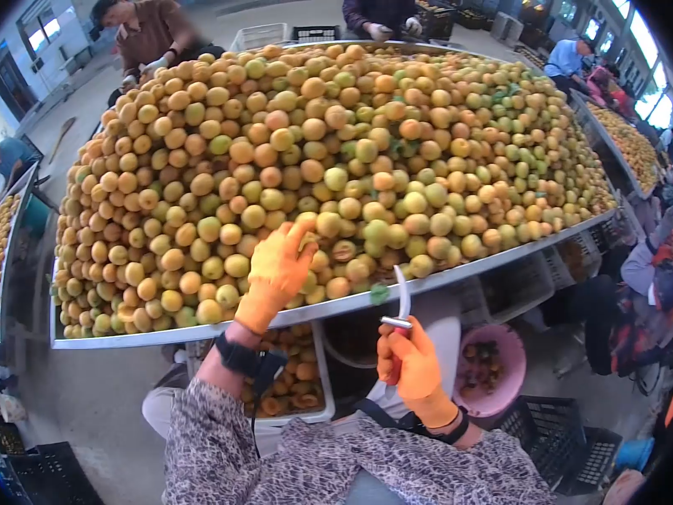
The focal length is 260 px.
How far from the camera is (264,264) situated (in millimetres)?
329

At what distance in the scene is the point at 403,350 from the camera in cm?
28.7

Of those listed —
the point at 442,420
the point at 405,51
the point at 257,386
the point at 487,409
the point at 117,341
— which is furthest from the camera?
the point at 405,51

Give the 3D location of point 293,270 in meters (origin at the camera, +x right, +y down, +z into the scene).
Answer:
(-0.055, 0.023, 0.333)

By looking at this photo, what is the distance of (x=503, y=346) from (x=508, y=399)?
20.7 cm

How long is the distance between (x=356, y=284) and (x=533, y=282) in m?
0.70

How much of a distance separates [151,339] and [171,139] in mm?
394

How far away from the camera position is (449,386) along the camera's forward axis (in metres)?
0.45

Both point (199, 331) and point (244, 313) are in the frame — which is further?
point (199, 331)

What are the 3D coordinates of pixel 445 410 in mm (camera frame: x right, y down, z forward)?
(140, 200, 261)

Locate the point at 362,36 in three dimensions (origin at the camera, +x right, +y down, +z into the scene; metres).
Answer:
(0.136, -1.000, 0.879)

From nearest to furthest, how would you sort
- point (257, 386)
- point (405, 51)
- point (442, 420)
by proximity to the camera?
1. point (442, 420)
2. point (257, 386)
3. point (405, 51)

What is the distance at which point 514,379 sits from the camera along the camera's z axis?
0.70 metres

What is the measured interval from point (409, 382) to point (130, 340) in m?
0.51

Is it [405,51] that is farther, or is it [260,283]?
[405,51]

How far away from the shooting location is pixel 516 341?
73.8cm

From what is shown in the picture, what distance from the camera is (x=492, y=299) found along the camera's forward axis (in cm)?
86.7

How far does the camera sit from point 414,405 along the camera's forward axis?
0.896 ft

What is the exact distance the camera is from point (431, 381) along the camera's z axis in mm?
267

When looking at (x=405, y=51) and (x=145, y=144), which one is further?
(x=405, y=51)

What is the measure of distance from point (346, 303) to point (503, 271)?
681 millimetres

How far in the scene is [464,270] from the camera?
47.1 cm

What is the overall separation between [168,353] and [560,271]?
56.89 inches
